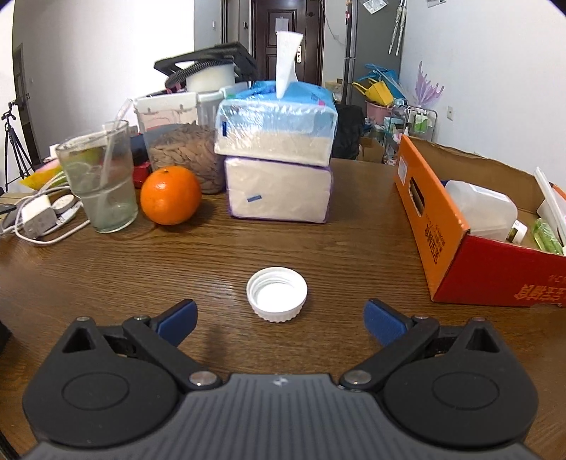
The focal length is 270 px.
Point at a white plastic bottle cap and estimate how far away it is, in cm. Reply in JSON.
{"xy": [276, 291], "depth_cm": 17.8}
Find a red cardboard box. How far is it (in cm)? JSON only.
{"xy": [466, 269], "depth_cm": 15.4}
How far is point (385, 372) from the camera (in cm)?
6.1
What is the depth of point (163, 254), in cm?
22.3
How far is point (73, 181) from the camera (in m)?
0.200
